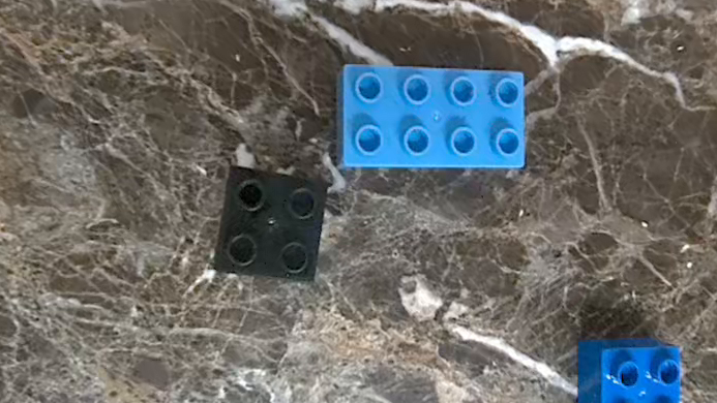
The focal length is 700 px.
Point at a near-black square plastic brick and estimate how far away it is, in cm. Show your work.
Location: (268, 241)
Edge pixels: (222, 218), (319, 233)
Size in the image = sqrt((319 - 222)^2 + (233 - 218)^2) = 98 px
Actual size: about 3.1 cm
Distance = focal length * actual size / size in the image = 700 * 3.1 / 98 = 22.1 cm
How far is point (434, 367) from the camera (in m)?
0.25
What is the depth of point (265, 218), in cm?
22.1
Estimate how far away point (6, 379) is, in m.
0.22
